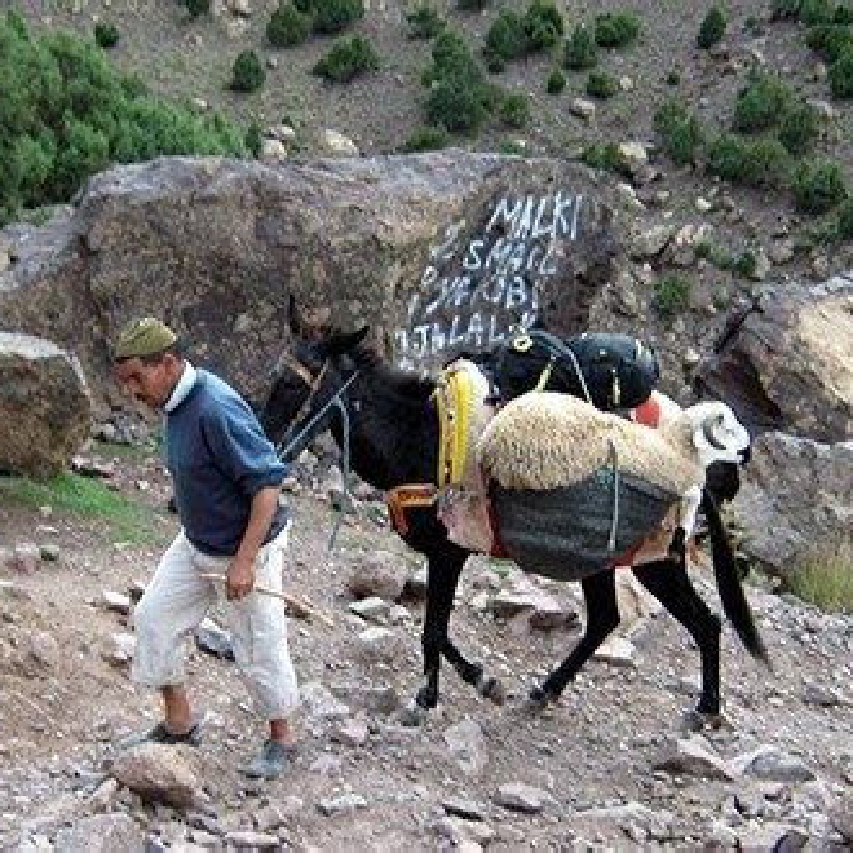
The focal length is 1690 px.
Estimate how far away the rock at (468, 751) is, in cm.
640.6
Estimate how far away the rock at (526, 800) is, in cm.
597.7
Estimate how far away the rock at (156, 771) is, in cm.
529.3
